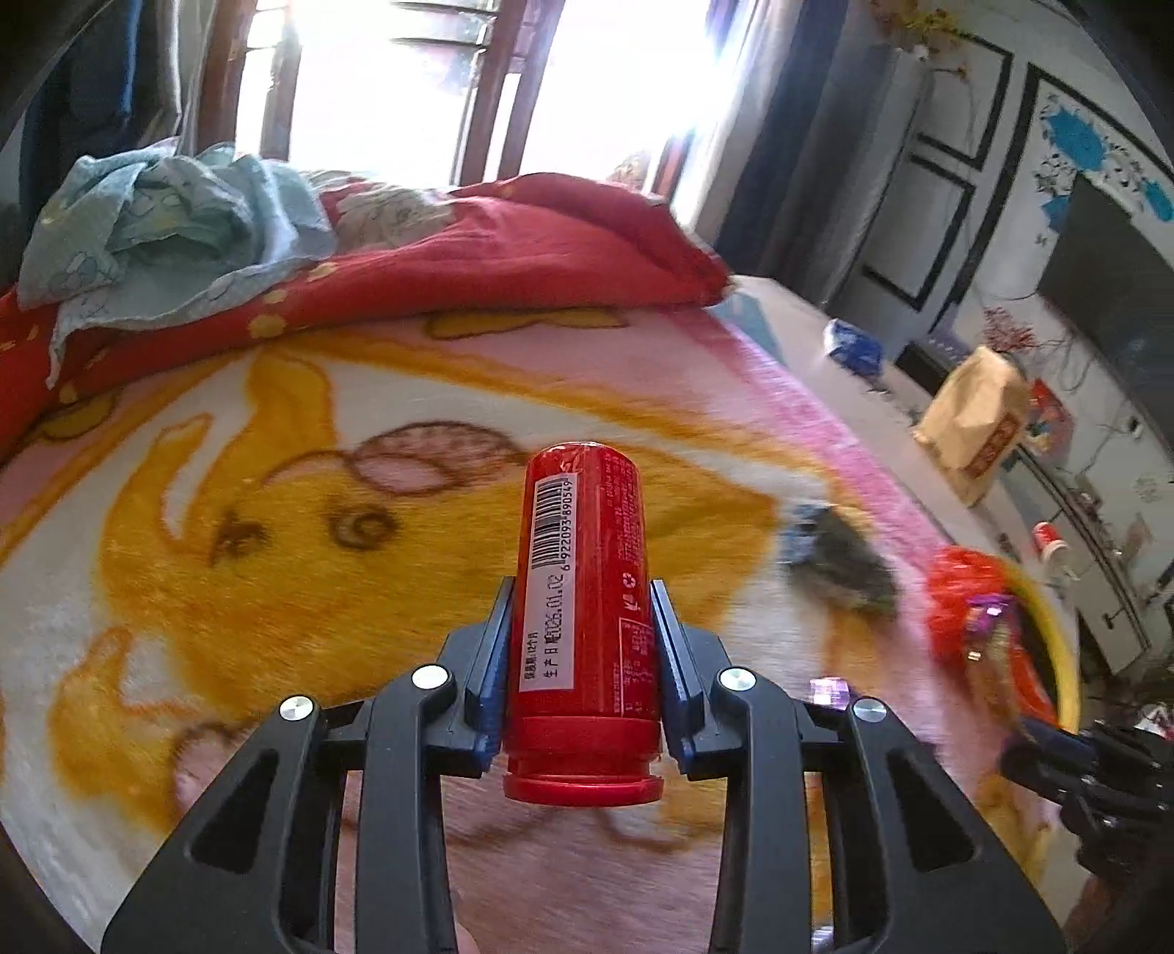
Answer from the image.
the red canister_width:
0.03 m
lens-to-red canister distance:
0.10 m
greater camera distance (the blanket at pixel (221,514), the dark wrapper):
the dark wrapper
